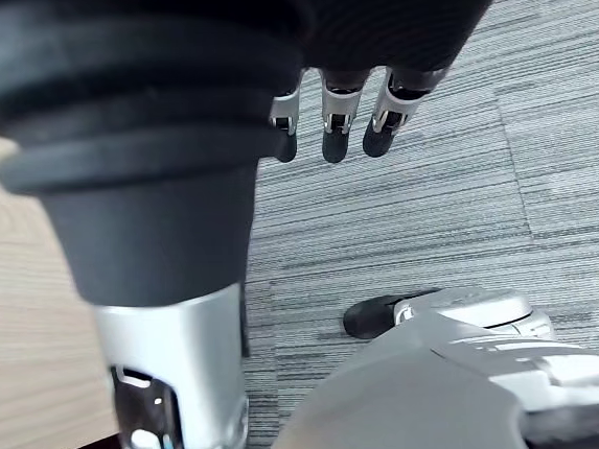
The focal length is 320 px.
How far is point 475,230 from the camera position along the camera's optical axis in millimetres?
580

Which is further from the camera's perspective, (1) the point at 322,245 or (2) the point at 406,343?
(1) the point at 322,245

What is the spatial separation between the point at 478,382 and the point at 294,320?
0.57m

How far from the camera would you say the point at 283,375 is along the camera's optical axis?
0.61 metres

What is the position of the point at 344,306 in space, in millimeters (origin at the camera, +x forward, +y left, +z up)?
(614, -87, -160)

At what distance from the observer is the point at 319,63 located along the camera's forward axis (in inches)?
3.35

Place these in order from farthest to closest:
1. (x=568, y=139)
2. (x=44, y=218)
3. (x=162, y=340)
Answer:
(x=568, y=139) → (x=44, y=218) → (x=162, y=340)

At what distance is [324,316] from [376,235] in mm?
192

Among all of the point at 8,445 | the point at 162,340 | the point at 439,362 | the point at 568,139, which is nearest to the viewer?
the point at 162,340

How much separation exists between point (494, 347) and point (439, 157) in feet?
1.91

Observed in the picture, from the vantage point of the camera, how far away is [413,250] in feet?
1.98

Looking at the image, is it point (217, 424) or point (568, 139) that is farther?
point (568, 139)

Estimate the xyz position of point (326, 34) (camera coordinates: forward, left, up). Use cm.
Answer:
(7.2, -0.6, 4.2)

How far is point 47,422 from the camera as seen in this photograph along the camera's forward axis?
0.977 feet

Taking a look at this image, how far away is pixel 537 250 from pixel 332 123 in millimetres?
529

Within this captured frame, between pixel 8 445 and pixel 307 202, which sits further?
pixel 307 202

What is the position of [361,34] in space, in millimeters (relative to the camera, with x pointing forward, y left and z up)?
(74, -14, 43)

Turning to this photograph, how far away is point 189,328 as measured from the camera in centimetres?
5.9

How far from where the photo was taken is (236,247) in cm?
6.6

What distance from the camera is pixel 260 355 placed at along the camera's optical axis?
63.8cm

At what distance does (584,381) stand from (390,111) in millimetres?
125

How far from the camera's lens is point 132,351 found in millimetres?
59
